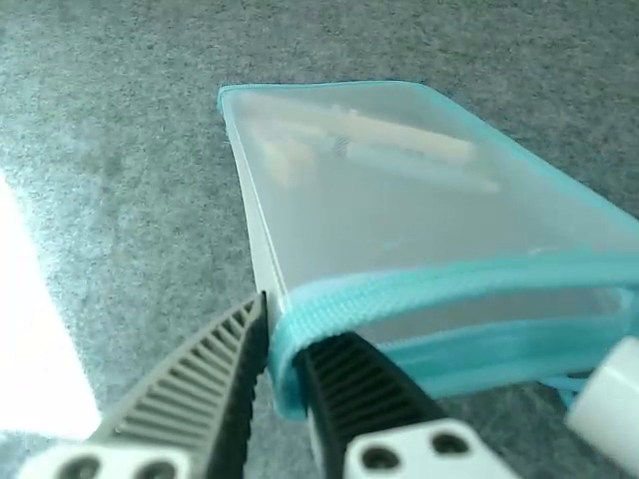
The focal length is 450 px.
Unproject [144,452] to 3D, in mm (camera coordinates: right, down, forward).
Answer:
(-28, 34, 73)

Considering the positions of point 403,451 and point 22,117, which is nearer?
point 403,451

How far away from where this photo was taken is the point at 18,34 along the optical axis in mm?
301

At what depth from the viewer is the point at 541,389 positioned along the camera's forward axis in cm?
20.9

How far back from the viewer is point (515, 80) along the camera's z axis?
29.5 cm

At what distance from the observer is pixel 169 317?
0.700 ft

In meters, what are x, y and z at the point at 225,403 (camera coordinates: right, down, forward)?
(-0.018, 0.031, 0.086)

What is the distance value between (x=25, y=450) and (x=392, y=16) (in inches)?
12.97

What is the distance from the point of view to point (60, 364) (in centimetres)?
20.7

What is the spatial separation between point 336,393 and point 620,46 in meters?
0.339

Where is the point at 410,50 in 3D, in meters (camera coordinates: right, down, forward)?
(0.062, -0.130, 0.305)

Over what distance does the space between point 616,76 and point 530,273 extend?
260 millimetres

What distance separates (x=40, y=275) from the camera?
226 mm

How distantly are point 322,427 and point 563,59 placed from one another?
31.4 centimetres

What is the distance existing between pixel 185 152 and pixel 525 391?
21.5 centimetres

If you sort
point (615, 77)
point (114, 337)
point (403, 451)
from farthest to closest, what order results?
point (615, 77) > point (114, 337) > point (403, 451)

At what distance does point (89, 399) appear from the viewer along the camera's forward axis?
7.87 inches

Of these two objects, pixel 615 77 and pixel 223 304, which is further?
pixel 615 77

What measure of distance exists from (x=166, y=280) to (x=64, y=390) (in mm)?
64

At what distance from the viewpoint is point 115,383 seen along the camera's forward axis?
0.203 metres

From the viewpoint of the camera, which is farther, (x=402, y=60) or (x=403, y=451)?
(x=402, y=60)

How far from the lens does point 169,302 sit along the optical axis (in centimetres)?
21.6

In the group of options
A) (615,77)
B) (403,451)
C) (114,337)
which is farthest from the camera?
(615,77)
